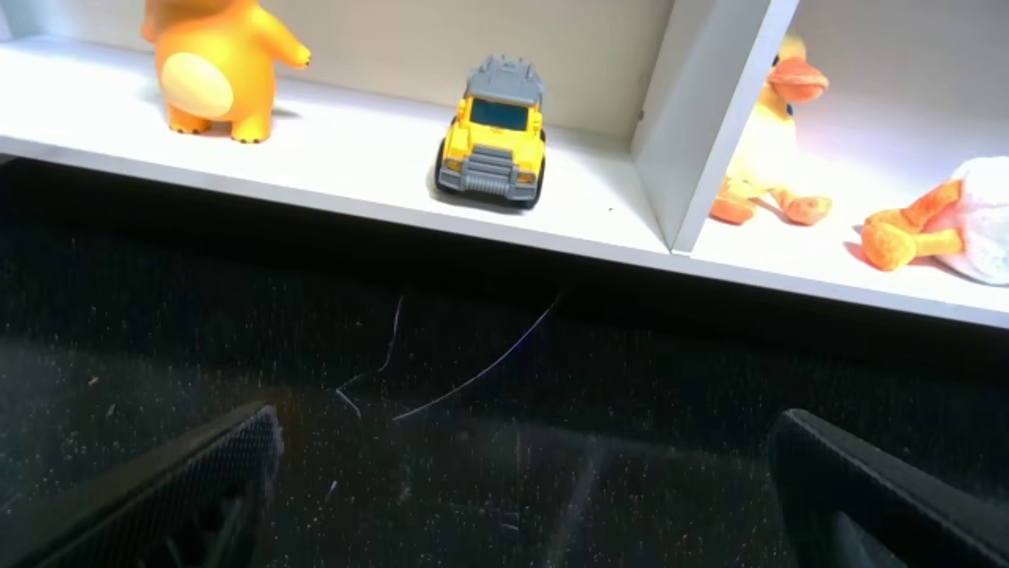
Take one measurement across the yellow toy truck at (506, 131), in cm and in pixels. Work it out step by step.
Actual size ≈ 5.3 cm
Edges: (453, 120), (544, 139)
Size in the image = √((544 - 453)² + (139 - 120)²) = 93 px
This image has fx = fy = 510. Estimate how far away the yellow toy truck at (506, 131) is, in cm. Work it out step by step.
Depth = focal length · actual size / size in the image = 510 · 5.3 / 93 = 29.1 cm
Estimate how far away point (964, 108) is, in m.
0.37
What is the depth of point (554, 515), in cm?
25.2
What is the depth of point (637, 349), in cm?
37.0
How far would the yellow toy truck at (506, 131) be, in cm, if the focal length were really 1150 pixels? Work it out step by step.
Depth = focal length · actual size / size in the image = 1150 · 5.3 / 93 = 65.5 cm
